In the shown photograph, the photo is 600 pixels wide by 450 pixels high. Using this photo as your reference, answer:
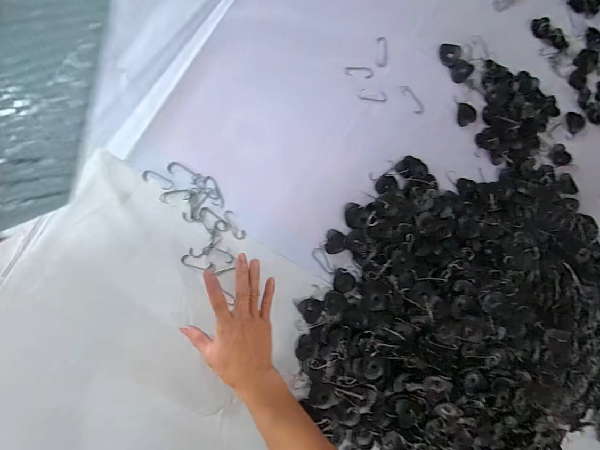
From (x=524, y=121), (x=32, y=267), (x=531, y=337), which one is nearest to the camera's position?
(x=32, y=267)

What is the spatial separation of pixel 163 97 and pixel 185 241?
0.202 meters

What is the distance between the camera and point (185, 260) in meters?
0.423

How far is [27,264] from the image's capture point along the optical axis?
393mm

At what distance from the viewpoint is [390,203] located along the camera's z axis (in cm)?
45.2

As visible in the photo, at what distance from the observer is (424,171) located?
1.530 ft

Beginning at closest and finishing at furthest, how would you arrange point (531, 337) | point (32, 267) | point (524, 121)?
point (32, 267), point (531, 337), point (524, 121)

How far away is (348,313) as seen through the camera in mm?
445

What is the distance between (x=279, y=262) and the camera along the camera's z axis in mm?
443

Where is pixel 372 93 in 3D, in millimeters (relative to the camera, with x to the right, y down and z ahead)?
(110, -200, 462)

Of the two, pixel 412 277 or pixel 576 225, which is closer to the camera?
pixel 412 277

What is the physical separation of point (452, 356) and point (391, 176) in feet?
0.890

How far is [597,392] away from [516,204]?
0.312 metres

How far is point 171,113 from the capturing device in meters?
0.426

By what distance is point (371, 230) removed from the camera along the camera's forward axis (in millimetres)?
449

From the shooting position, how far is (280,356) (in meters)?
0.441

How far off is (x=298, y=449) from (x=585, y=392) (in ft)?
1.499

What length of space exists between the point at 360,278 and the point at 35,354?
451 millimetres

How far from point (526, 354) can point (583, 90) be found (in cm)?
45.3

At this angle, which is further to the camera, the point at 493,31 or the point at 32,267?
the point at 493,31

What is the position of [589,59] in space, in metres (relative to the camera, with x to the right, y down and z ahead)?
(0.503, -0.288, 0.528)

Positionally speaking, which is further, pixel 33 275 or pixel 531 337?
pixel 531 337

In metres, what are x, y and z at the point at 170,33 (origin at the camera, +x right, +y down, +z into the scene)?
(-0.180, -0.265, 0.420)
